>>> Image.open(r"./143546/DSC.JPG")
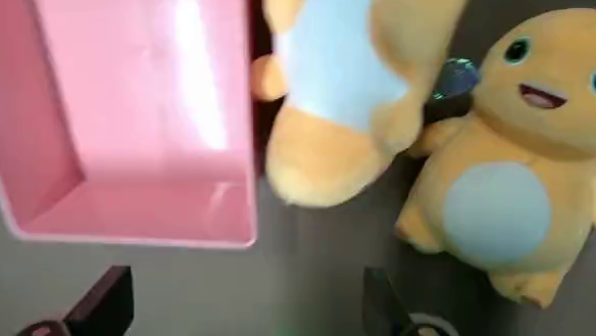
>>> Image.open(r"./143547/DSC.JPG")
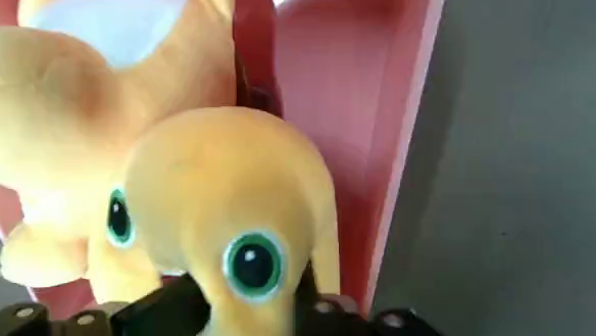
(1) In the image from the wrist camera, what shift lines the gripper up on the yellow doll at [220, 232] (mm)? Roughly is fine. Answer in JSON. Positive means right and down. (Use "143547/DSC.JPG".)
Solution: {"right_mm": -6, "down_mm": -29}
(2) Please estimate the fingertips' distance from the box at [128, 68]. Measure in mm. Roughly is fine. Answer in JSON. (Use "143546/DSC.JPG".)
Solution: {"result_mm": 310}
